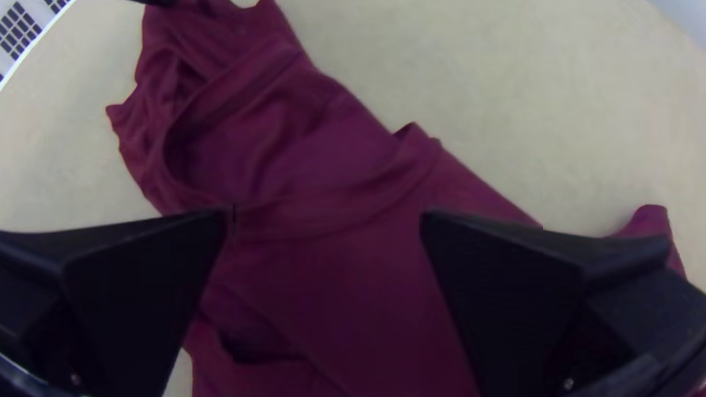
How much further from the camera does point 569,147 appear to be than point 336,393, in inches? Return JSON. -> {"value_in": 1.7}
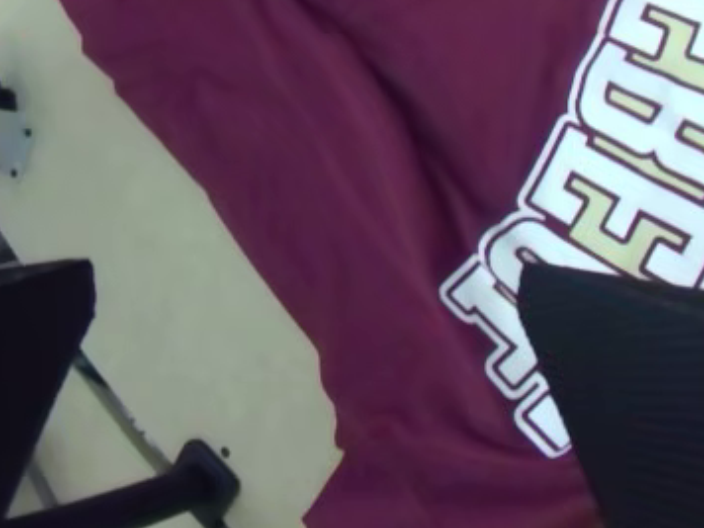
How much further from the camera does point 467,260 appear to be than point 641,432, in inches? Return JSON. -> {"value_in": 8.2}
